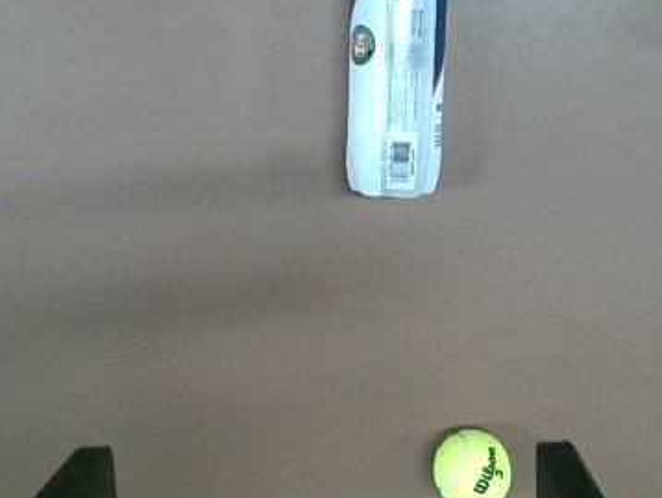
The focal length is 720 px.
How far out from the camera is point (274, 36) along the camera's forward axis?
0.589 meters

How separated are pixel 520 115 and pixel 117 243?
1.212ft

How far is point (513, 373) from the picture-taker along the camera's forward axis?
0.652 m

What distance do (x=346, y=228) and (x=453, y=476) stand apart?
0.231 metres

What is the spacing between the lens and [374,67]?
0.526 meters

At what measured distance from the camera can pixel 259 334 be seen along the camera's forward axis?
0.661 meters

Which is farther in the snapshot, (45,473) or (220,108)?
(45,473)

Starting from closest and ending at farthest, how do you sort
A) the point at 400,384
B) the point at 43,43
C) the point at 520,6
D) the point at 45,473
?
the point at 520,6 < the point at 43,43 < the point at 400,384 < the point at 45,473

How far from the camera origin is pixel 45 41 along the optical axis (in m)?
0.605

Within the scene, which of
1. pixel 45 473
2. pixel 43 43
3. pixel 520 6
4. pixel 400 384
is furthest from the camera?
pixel 45 473

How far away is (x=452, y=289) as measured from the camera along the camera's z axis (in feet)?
2.084

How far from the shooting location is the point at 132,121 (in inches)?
24.31

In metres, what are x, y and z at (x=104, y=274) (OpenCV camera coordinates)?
(-0.202, 0.022, 0.657)

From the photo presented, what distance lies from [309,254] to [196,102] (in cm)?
16.3

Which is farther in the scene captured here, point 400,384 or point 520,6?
point 400,384

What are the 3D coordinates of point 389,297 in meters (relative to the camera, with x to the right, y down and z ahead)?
(0.052, 0.042, 0.642)

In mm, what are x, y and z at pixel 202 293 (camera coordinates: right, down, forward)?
(-114, 39, 654)

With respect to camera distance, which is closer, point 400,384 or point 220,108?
point 220,108

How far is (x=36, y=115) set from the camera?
0.623m

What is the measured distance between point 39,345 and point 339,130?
0.341 meters

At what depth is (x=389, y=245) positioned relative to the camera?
0.629 metres

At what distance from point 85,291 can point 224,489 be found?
9.02 inches

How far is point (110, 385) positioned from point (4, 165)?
0.723 feet
